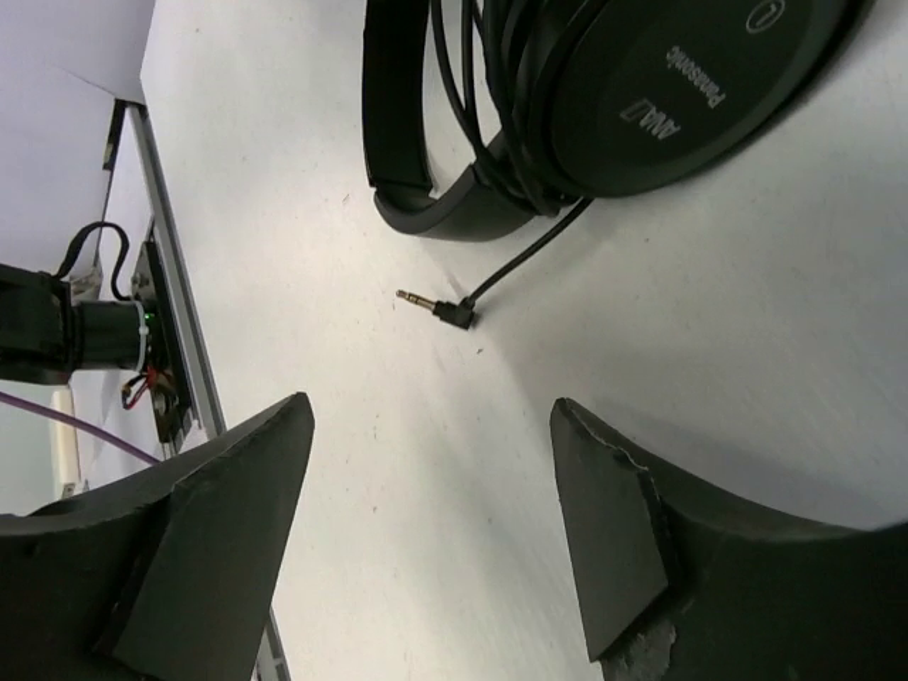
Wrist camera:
Input: Left or right: which way must the jaws travel to line up with the headphones?
Options: left | right
Output: right
Input: What's the forward offset of the headphones from the fingertips along the tool axis?
Options: 0.048 m | 0.030 m
Output: 0.030 m
